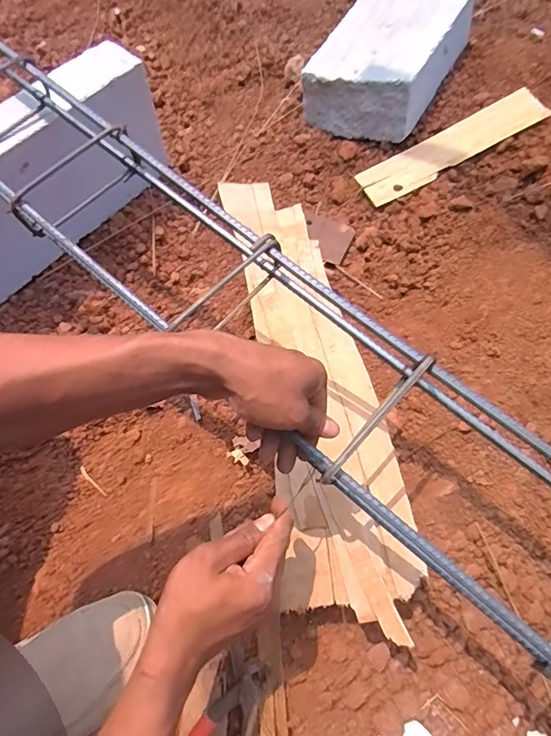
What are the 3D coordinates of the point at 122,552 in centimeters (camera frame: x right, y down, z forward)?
(-18.0, 21.7, 56.3)

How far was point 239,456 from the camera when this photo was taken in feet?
1.815

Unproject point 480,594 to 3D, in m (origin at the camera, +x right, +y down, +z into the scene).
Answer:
(0.158, 0.174, 0.363)

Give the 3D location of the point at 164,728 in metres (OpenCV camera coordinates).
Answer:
(-0.076, 0.247, 0.330)

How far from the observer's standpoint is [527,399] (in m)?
0.559

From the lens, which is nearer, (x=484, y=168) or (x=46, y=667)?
(x=46, y=667)

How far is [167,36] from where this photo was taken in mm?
941

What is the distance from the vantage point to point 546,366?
575mm

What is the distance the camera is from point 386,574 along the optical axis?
0.469 metres

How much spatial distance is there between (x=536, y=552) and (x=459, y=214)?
1.552 feet

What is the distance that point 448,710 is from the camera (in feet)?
1.591

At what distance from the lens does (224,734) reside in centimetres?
47.1

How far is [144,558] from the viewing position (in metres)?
0.547

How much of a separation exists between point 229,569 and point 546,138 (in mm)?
771

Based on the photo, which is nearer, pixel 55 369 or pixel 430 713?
pixel 55 369

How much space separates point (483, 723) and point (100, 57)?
93.1 cm

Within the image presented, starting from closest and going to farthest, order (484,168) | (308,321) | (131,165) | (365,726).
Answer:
(365,726)
(131,165)
(308,321)
(484,168)

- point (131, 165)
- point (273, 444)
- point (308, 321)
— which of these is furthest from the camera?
point (308, 321)

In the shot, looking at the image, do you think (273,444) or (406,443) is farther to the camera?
(406,443)

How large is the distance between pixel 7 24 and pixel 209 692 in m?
1.183

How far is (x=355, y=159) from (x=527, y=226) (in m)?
0.315

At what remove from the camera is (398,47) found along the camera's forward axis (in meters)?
0.774

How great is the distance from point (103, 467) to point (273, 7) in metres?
0.950
